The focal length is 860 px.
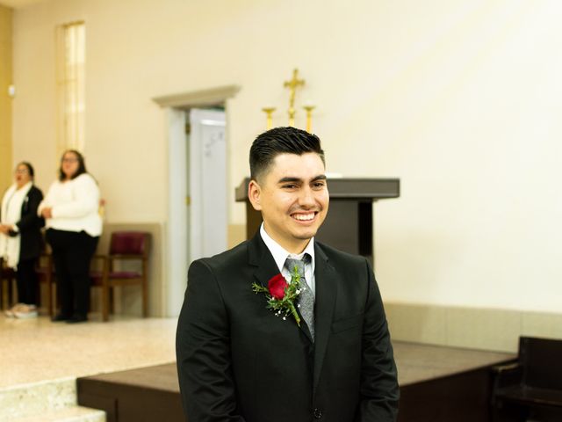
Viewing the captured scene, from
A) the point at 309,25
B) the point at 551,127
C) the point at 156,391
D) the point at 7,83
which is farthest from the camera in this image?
the point at 7,83

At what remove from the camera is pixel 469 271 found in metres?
6.23

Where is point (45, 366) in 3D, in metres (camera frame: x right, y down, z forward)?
(-1.52, 1.00, 5.54)

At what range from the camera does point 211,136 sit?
9.08m

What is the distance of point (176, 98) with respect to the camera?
8.59m

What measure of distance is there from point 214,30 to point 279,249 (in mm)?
6319

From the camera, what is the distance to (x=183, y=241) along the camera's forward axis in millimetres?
8945

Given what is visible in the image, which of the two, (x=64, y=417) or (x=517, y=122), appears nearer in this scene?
(x=64, y=417)

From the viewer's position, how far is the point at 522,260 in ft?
19.6

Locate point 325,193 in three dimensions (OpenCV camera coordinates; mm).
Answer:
(111, -43, 2156)

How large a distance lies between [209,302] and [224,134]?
7.17 metres

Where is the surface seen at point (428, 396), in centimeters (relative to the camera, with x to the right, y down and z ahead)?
(83, 104, 481)

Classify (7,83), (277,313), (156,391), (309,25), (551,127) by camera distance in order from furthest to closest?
(7,83), (309,25), (551,127), (156,391), (277,313)

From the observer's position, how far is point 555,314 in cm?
574

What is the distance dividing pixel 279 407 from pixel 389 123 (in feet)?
15.7

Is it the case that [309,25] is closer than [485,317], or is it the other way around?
[485,317]

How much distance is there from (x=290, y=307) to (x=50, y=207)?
6449mm

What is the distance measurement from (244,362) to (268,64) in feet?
19.0

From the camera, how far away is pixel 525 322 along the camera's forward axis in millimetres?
5883

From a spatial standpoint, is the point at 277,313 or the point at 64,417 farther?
the point at 64,417

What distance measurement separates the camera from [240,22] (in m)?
7.96

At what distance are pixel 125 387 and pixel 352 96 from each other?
3206 millimetres

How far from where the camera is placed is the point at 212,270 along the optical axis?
7.11 ft
